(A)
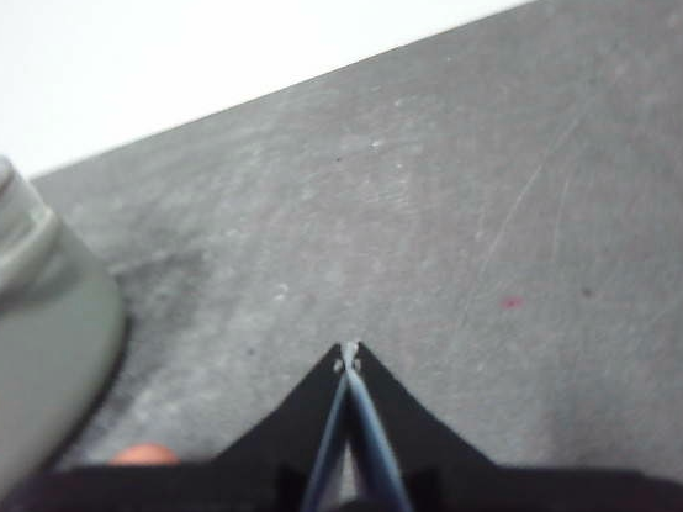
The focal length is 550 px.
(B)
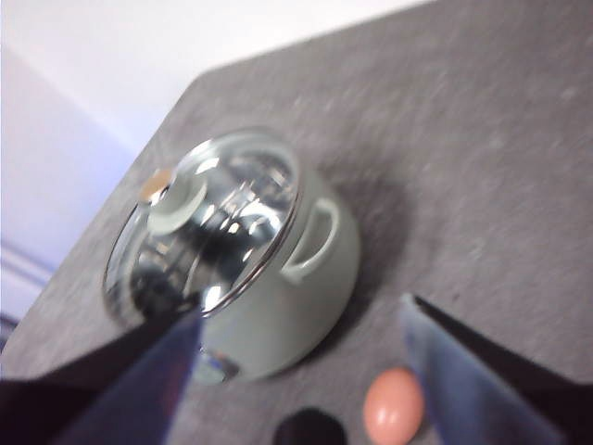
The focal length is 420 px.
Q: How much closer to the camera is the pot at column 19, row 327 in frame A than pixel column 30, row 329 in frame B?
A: 44.8 cm
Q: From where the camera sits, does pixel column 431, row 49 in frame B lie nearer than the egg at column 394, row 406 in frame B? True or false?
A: False
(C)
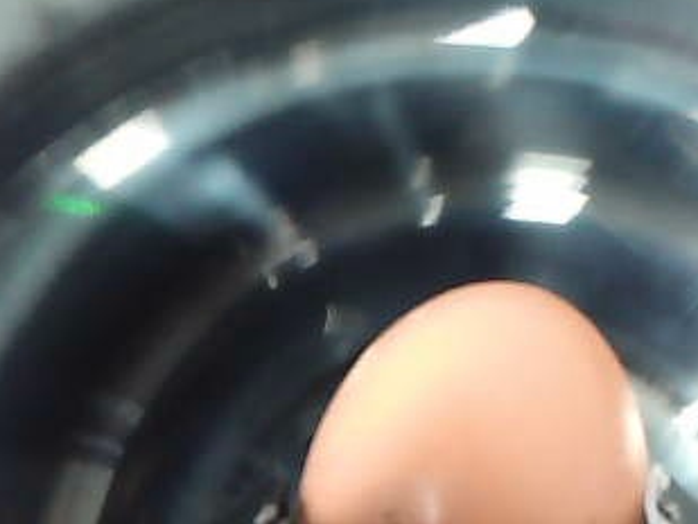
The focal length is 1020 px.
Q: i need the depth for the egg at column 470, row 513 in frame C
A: 10.5 cm
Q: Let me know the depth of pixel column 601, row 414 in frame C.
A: 11.5 cm
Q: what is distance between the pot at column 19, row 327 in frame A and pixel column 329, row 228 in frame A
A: 21.5 cm
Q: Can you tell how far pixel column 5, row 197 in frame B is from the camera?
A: 107.0 cm
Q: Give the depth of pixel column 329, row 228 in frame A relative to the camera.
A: 42.7 cm
